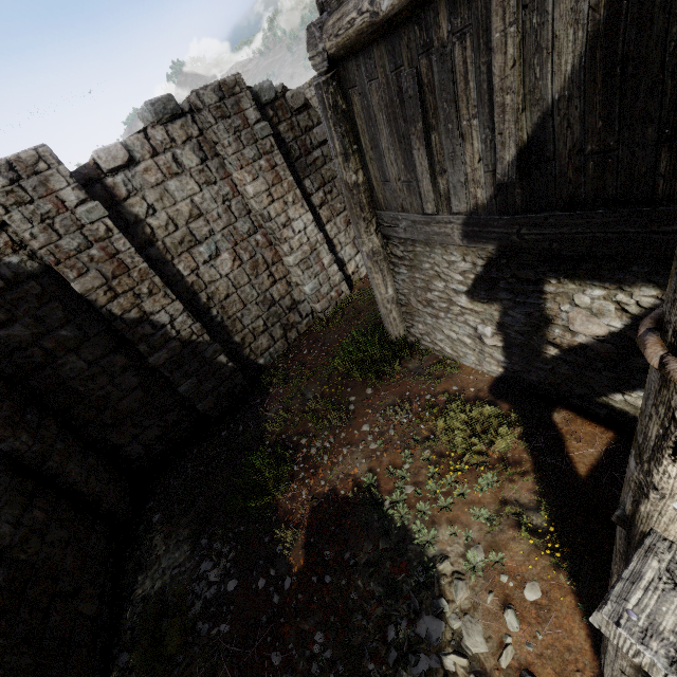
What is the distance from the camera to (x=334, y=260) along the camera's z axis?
1020 cm

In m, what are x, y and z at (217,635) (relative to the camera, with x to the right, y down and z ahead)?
(-1.61, 3.94, 4.50)

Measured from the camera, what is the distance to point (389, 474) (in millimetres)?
5176

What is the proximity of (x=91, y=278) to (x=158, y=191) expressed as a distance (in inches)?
91.9

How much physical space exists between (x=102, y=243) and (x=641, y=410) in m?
7.99

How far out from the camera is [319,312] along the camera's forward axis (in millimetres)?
10273

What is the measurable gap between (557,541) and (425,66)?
5199 millimetres

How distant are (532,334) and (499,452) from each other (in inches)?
65.9

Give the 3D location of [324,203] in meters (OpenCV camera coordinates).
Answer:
(-0.43, -4.04, 10.14)

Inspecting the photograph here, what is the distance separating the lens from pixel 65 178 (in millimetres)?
5996

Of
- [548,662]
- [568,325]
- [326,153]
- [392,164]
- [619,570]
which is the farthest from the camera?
[326,153]

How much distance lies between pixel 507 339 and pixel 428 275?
1553 millimetres

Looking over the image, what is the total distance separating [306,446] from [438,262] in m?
4.08

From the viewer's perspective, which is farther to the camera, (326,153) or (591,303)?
(326,153)

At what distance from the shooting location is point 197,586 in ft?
17.0

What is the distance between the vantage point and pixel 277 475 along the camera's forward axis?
6.30 meters

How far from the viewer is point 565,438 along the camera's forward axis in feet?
14.6

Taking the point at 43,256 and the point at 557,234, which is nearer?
the point at 557,234

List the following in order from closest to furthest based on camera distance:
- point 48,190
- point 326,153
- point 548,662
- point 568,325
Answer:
point 548,662 < point 568,325 < point 48,190 < point 326,153

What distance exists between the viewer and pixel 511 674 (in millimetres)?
3088

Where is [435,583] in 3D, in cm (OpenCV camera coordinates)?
(111, 281, 388)

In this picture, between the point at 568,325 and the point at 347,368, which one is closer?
the point at 568,325

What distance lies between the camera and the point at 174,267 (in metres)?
7.74
